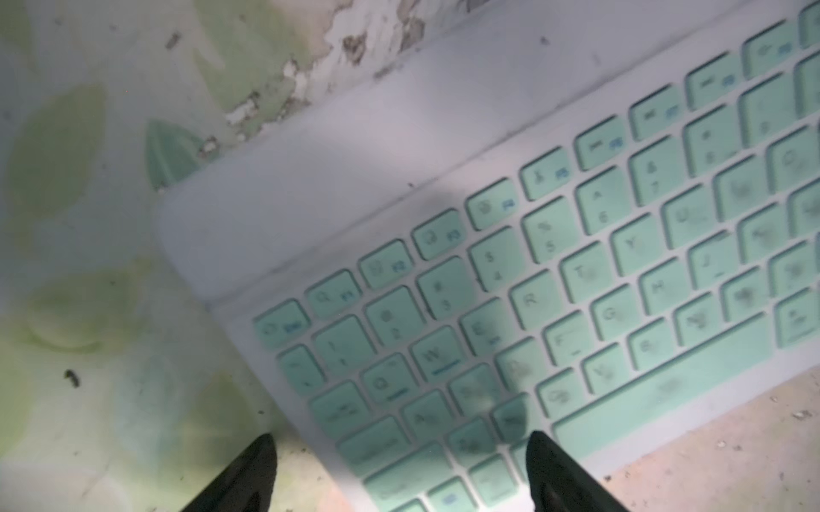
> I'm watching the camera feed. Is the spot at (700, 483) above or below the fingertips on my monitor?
below
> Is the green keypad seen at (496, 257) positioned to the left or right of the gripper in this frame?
right
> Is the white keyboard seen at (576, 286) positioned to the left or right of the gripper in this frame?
right
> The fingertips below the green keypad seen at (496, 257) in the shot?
yes
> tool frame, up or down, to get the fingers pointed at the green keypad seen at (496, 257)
up
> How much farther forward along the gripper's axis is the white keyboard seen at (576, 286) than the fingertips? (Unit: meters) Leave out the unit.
0.017
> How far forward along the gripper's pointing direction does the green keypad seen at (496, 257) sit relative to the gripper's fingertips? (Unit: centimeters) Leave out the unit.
1.8
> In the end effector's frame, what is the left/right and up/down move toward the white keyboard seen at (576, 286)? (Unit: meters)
right by 0.055 / up by 0.041
